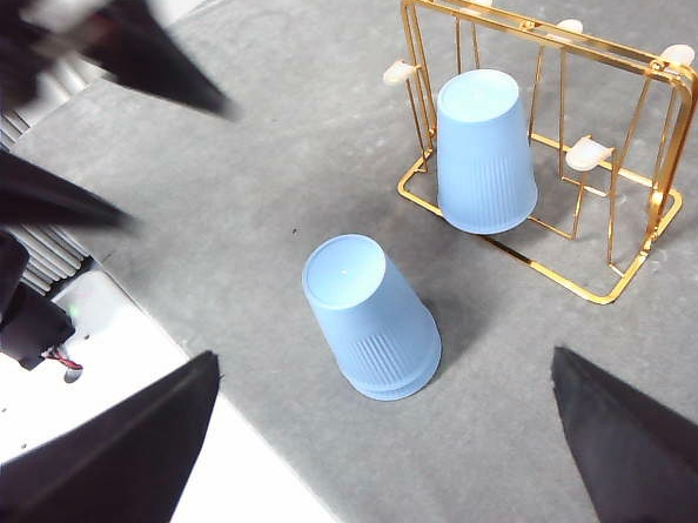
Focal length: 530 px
Give a pixel on the holder, and its distance along the optical axis in centimeters. -> 531,25, 35.5cm
